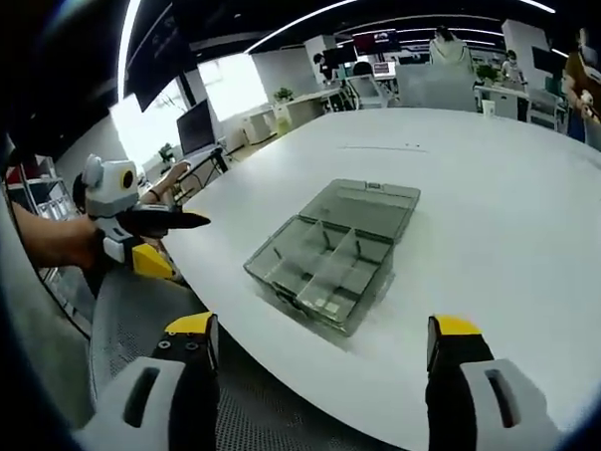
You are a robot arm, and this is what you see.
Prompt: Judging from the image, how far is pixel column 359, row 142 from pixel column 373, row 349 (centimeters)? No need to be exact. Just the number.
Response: 61

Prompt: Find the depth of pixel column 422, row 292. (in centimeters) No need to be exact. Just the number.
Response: 20

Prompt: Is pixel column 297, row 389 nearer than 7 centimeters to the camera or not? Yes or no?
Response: No.

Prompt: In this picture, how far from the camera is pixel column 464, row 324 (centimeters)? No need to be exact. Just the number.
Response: 7

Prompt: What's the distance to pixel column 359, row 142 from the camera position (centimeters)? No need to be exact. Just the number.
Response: 63

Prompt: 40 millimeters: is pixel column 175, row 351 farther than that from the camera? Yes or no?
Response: Yes.

